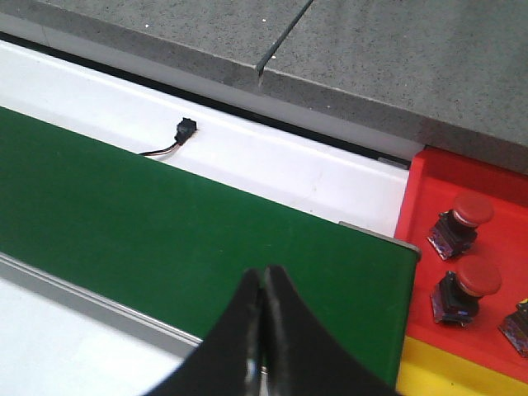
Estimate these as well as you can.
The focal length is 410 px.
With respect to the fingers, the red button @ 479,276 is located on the right.
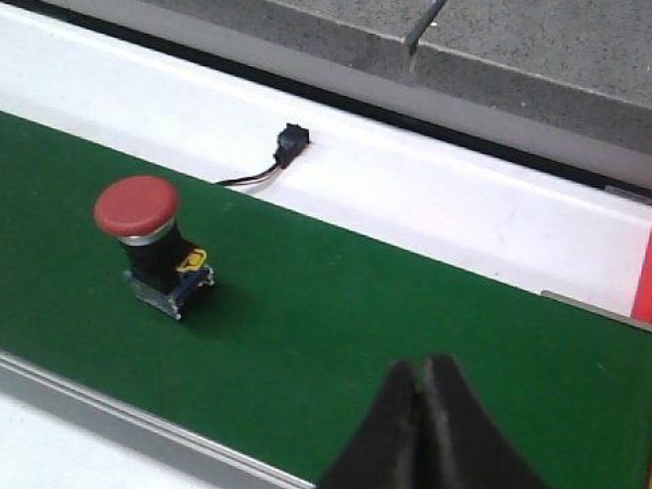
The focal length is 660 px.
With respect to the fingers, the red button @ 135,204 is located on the left.
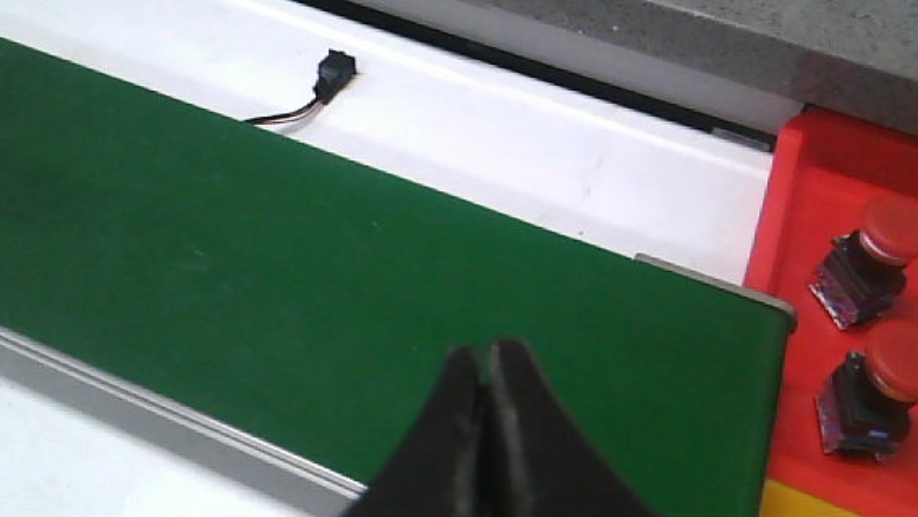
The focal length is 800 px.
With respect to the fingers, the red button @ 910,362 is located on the right.
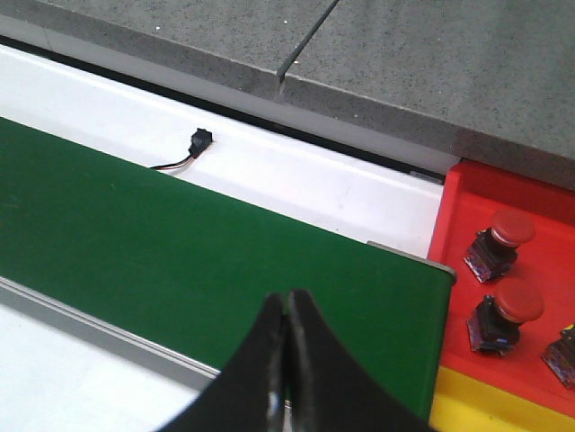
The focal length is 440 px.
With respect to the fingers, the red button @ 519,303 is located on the right.
